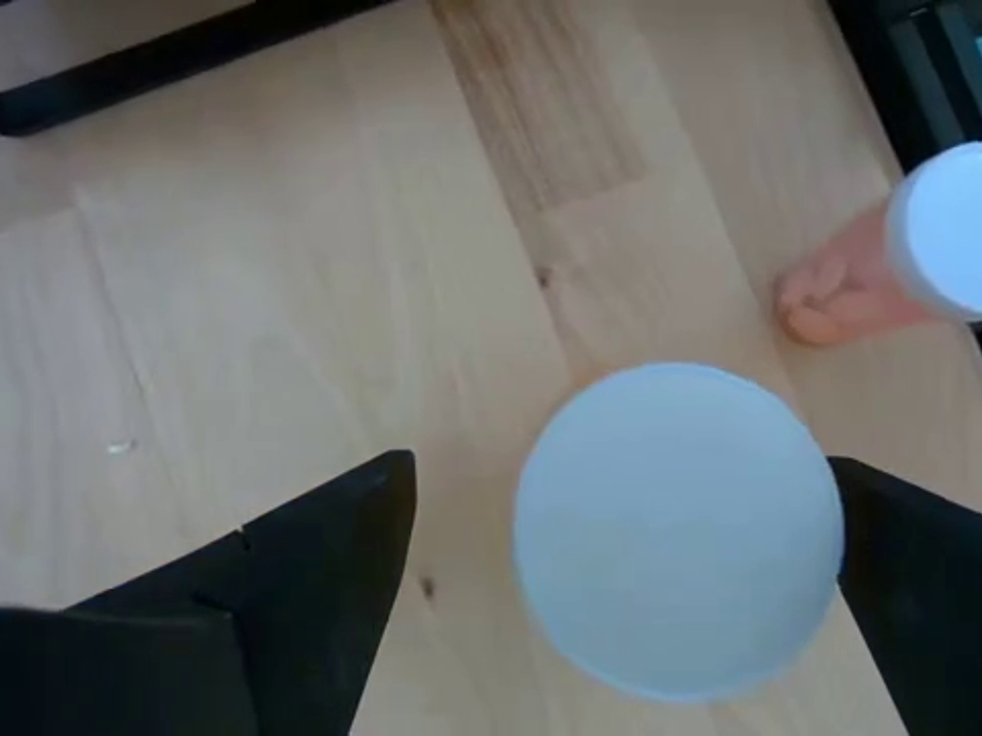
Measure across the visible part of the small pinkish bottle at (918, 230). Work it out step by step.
Physical span ~ 2.2 cm
Edge pixels: (910, 177), (932, 318)
Apparent span = sqrt((932 - 910)**2 + (318 - 177)**2) = 143 px
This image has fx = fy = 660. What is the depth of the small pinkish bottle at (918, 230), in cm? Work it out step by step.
Distance from the camera = focal length * physical span / apparent span = 660 * 2.2 / 143 = 10.2 cm
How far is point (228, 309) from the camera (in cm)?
15.3
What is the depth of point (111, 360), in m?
0.151
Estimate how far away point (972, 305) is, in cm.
9.6
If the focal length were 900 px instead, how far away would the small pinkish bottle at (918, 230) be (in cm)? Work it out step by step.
Distance from the camera = focal length * physical span / apparent span = 900 * 2.2 / 143 = 13.8 cm
